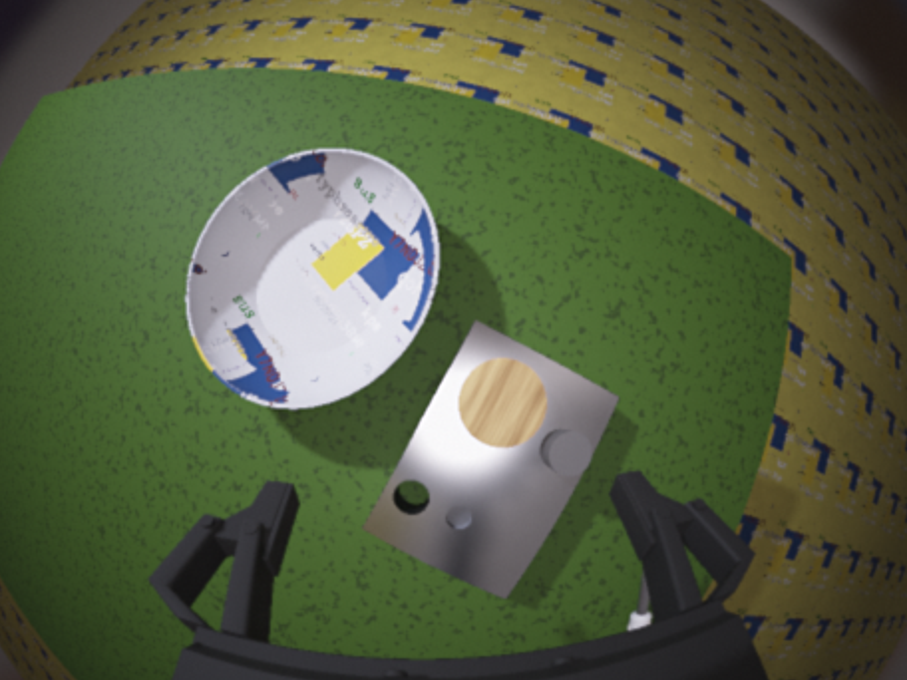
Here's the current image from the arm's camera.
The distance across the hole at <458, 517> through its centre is 16mm.
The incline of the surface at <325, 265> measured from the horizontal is 0°.
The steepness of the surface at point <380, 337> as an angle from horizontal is 39°.
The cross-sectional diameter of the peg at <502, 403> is 52mm.
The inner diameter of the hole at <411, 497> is 23mm.
